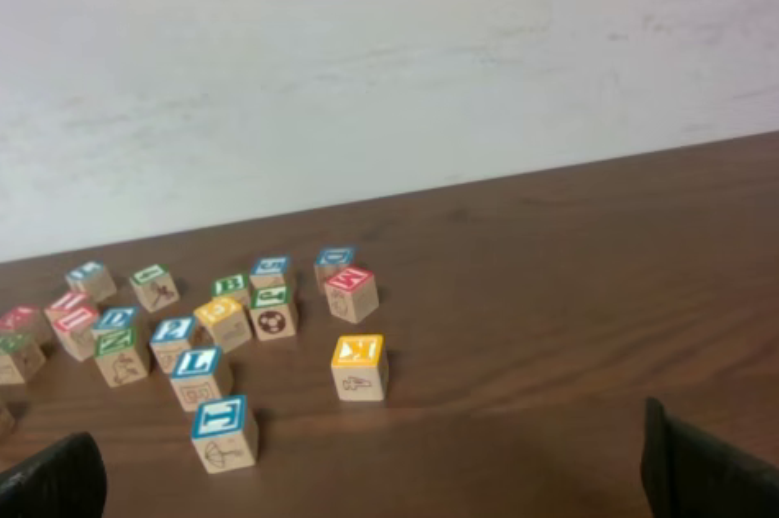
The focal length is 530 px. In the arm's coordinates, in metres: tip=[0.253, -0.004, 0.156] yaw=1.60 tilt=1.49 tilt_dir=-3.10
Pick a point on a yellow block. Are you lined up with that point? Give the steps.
Yellow block: pixel (359, 348)
Spot straight below the gripper: below the picture
Gap right in the picture: about -0.024 m
Gap up in the picture: about 0.211 m
Picture right, in the arm's axes = (cos(yaw), sin(yaw)) = (cos(1.60), sin(1.60)) = (-0.029, 1.000)
Picture up, in the arm's axes = (-sin(yaw), cos(yaw)) = (-1.000, -0.029)
Move = gap right * picture right + gap up * picture up = -0.024 * (-0.029, 1.000) + 0.211 * (-1.000, -0.029) = (-0.210, -0.030) m
Target = tip + move = (0.253, -0.004) + (-0.210, -0.030) = (0.043, -0.034) m
Distance to move = sqrt((-0.210)^2 + (-0.030)^2) = 0.212 m
Lined up (within 0.02 m)? 0.212 >= 0.02, so no
